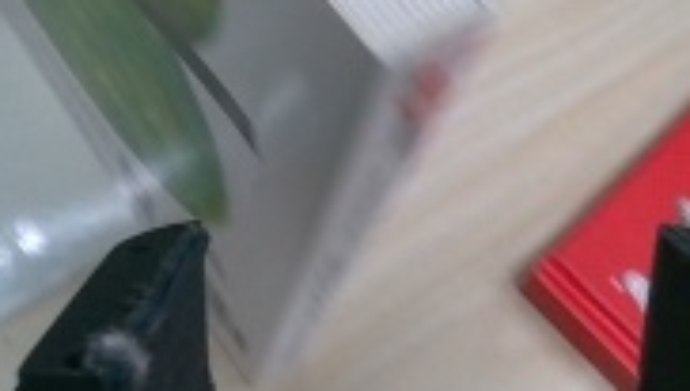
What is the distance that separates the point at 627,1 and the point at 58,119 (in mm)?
183

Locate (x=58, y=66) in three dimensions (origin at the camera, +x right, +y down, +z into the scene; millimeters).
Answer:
(-74, -33, 215)

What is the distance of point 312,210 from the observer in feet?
0.36

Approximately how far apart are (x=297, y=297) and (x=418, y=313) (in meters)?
0.08

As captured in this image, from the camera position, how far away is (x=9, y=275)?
7.39 inches

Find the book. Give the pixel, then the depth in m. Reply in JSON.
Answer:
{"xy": [312, 58], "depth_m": 0.088}

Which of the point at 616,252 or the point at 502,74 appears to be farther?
the point at 502,74

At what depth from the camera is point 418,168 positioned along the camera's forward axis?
0.23 m

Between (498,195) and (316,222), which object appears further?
(498,195)

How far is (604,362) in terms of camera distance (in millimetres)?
204

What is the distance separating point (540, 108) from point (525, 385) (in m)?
0.09

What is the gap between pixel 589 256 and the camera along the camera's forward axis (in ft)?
0.69

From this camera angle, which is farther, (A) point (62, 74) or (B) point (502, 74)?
(B) point (502, 74)

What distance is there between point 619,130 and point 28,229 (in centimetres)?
16.7

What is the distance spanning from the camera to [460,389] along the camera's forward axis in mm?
198

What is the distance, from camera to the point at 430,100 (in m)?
0.09

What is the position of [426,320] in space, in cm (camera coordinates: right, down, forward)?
(2.0, 3.1, 20.5)

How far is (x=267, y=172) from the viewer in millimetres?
106
